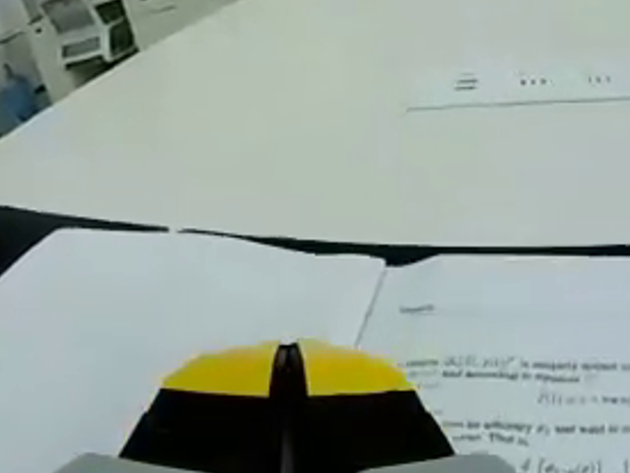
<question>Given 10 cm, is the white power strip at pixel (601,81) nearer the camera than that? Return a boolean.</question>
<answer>False</answer>
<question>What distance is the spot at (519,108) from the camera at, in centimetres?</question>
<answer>23.5 cm</answer>
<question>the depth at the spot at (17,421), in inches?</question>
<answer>5.2 in</answer>
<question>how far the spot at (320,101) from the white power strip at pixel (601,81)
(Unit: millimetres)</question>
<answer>180 mm</answer>
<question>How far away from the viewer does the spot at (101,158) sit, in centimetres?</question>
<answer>31.9 cm</answer>
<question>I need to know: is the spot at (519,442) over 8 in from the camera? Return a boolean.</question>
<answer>False</answer>
